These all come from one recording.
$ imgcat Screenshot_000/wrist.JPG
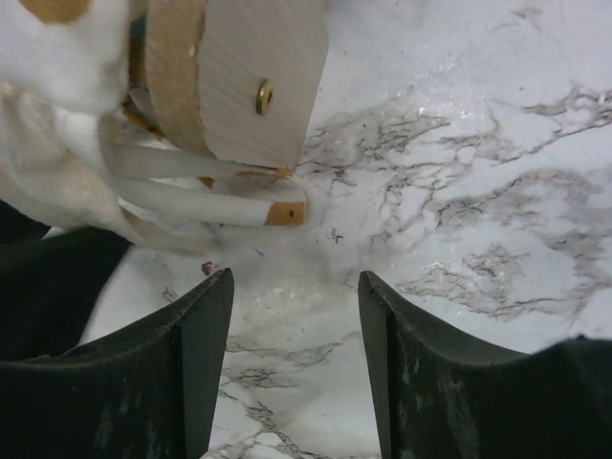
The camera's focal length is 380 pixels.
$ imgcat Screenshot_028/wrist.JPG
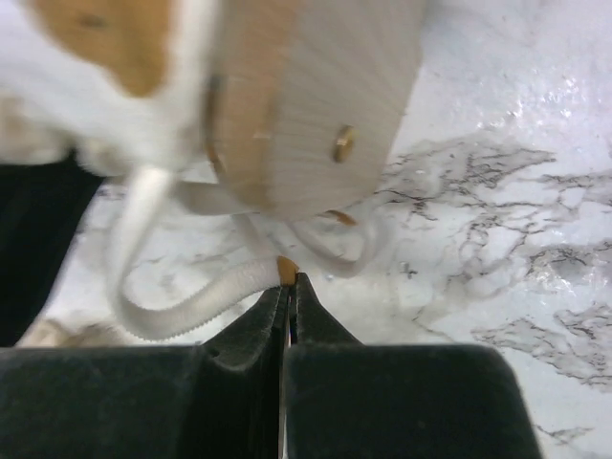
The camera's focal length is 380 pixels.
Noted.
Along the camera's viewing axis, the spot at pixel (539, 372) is 7.8 inches out.
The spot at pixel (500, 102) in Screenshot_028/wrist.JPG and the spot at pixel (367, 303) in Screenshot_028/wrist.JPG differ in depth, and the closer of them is the spot at pixel (500, 102) in Screenshot_028/wrist.JPG.
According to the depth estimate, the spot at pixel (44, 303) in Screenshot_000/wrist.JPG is 4.8 inches from the camera.
